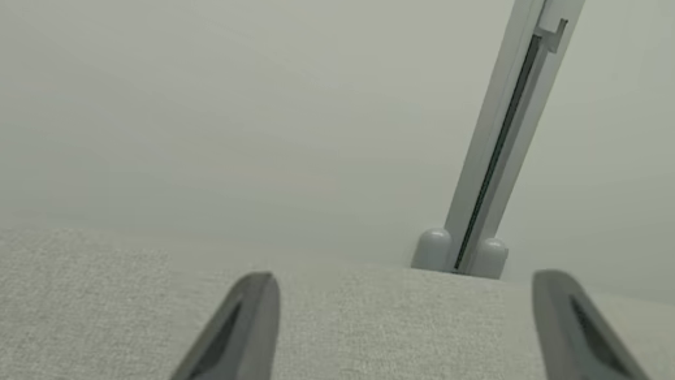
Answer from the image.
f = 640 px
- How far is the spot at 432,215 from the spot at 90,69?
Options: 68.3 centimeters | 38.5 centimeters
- 38.5 centimeters
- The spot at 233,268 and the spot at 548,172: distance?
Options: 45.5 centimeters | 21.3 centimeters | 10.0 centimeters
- 45.5 centimeters
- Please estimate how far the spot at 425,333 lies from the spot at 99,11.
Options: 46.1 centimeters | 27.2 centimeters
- 46.1 centimeters
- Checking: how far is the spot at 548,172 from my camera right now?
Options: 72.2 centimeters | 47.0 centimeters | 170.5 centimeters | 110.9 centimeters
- 72.2 centimeters
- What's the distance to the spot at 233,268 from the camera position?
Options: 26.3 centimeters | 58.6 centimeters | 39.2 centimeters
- 39.2 centimeters
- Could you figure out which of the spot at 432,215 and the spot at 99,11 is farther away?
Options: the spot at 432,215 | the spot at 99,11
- the spot at 432,215
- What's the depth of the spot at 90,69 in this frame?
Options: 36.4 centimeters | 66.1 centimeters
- 66.1 centimeters
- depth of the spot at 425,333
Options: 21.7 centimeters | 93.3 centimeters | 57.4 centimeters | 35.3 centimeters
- 35.3 centimeters
